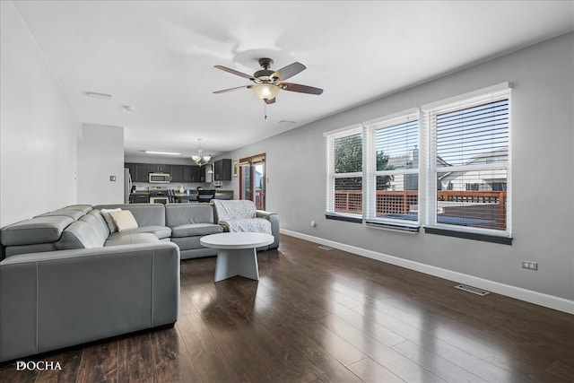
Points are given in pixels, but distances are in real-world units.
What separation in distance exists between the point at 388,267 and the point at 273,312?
206 cm

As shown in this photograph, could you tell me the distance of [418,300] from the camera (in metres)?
2.72

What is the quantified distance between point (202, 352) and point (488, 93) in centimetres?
362

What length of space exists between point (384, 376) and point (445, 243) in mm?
2280

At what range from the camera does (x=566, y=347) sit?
1926 millimetres

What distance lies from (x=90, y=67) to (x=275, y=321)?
11.0ft

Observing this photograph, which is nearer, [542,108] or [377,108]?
[542,108]

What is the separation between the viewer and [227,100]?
436cm

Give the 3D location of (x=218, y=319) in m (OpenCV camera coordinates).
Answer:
(-0.56, 1.05, 2.30)

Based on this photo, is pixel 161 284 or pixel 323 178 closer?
pixel 161 284

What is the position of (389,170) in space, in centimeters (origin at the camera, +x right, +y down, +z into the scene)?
(153, -31, 418)

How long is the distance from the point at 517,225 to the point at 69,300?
385cm

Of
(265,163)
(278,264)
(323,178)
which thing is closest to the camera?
(278,264)

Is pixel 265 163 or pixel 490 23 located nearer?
pixel 490 23

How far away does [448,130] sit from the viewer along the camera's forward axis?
3.44 metres

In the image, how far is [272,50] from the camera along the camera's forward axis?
2.79m

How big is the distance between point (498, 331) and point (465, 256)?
1.19m

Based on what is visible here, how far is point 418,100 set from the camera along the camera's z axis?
3.71 m

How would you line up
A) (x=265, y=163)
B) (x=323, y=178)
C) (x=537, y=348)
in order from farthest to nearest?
(x=265, y=163), (x=323, y=178), (x=537, y=348)

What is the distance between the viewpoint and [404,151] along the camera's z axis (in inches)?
156

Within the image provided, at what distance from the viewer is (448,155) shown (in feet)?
11.2

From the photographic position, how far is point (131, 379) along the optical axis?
1557 mm

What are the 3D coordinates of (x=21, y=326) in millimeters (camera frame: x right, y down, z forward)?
(-1595, 810, 1688)
